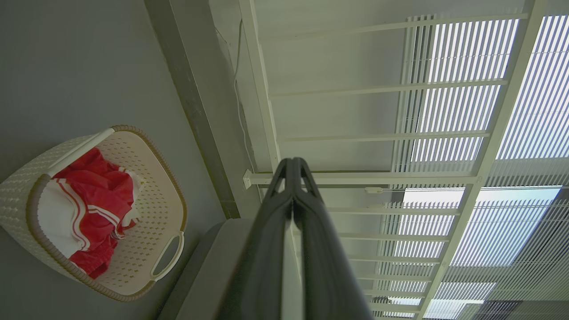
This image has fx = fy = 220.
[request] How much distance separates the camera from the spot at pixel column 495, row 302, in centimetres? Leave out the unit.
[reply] 135.2
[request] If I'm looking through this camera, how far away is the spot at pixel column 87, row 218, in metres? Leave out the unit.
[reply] 0.355
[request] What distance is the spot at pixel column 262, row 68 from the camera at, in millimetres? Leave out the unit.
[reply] 747
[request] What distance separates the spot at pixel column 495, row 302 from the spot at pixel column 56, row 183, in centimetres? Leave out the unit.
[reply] 229.4
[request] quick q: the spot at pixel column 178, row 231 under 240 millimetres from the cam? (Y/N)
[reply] N
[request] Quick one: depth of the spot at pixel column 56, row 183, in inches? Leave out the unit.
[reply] 12.9
